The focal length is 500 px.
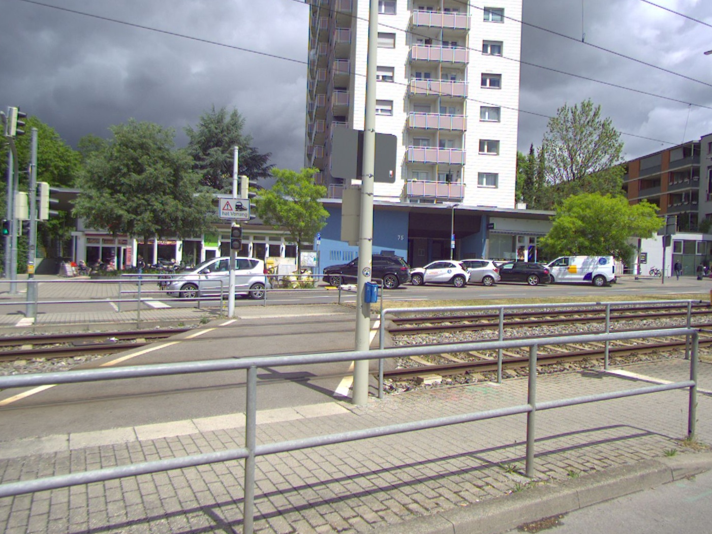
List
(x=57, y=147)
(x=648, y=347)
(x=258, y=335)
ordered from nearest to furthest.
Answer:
(x=258, y=335), (x=648, y=347), (x=57, y=147)

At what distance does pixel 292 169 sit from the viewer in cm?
2424

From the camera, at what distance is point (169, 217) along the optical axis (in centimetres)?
2906

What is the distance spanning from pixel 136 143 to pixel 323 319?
21627 mm

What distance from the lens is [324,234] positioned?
38.7m

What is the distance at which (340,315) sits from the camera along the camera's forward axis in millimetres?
12606

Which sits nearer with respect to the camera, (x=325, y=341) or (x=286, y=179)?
(x=325, y=341)

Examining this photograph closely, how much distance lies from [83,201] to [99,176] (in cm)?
179

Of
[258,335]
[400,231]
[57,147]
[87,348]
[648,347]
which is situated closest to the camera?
[87,348]

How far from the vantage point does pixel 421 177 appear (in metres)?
42.4

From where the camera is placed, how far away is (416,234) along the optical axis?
153 ft

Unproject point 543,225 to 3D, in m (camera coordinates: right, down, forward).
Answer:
(15.38, -3.26, 42.27)

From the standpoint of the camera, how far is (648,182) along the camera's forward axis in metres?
75.4

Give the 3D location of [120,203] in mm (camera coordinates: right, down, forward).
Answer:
(-12949, -3337, 26722)

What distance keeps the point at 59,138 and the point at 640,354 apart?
178 ft

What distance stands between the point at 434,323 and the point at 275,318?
12.2 ft

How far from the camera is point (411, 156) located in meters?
42.4

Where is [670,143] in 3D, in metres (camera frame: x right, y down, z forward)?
(40.80, -15.53, 67.72)

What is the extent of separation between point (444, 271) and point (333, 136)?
25.1m

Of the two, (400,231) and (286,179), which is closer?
(286,179)

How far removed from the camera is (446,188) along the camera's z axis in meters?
42.9

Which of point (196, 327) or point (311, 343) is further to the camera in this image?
point (196, 327)

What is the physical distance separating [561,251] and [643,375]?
29.9 m
